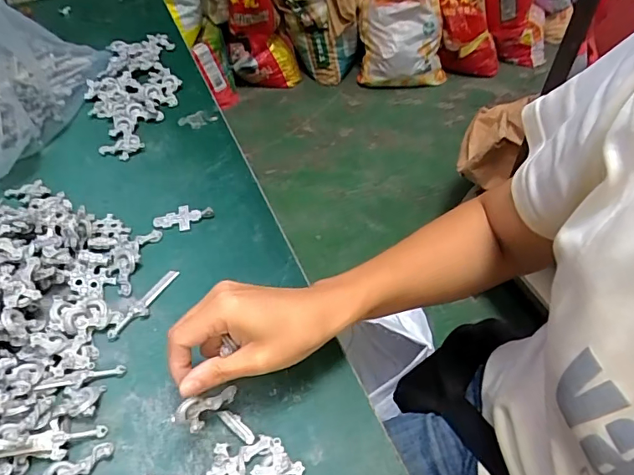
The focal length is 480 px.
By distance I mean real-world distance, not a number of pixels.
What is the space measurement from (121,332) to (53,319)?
5.6cm

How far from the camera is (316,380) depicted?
36.6cm

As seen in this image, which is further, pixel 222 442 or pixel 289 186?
pixel 289 186

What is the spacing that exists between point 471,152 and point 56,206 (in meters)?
0.942

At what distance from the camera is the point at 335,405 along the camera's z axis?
35.4cm

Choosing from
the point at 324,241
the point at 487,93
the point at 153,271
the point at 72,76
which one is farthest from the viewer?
the point at 487,93

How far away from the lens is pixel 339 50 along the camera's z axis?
198.5 cm

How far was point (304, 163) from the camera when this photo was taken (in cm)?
169.8

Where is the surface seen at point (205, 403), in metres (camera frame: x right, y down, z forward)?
(-0.076, 0.112, 0.324)

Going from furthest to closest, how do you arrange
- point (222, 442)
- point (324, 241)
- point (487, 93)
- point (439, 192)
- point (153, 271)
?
point (487, 93) → point (439, 192) → point (324, 241) → point (153, 271) → point (222, 442)

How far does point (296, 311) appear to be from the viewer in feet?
1.039

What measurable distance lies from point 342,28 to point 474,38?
1.766 feet

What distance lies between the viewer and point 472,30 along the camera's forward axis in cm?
191.9

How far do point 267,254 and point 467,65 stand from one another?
184.7cm

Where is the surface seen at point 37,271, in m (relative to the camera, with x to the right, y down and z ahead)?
(-0.239, 0.029, 0.408)

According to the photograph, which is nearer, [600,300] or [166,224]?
[600,300]

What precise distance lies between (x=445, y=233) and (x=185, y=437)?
26.4cm

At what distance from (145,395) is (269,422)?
3.87 inches

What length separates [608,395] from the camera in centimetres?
24.3

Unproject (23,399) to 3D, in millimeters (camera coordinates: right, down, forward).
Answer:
(-205, 113, 334)

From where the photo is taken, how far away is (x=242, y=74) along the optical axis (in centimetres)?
198.6

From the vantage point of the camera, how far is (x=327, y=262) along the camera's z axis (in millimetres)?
1428

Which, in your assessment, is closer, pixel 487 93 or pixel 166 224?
pixel 166 224
